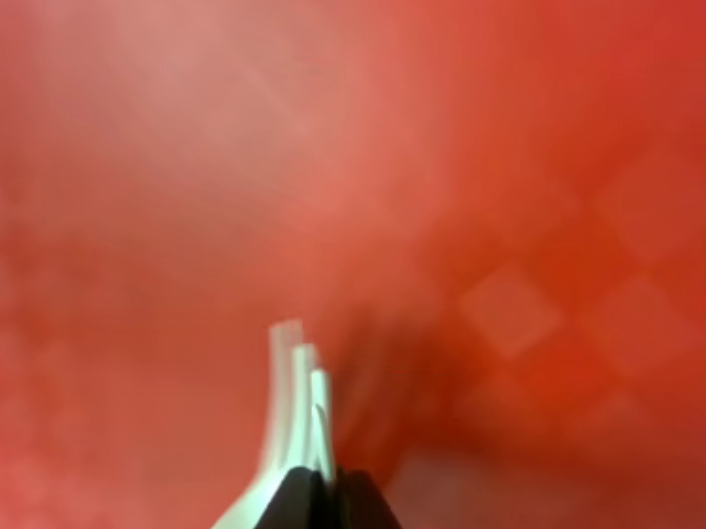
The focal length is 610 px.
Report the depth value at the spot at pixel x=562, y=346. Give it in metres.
0.095
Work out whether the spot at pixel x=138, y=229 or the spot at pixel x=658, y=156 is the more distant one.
spot at pixel x=138, y=229
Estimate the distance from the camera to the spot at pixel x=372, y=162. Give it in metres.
0.099
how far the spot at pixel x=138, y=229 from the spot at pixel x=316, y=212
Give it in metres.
0.040
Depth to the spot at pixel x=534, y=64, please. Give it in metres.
0.087
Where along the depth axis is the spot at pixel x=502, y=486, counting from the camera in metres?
0.104
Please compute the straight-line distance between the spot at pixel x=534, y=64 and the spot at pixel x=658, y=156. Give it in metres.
0.021
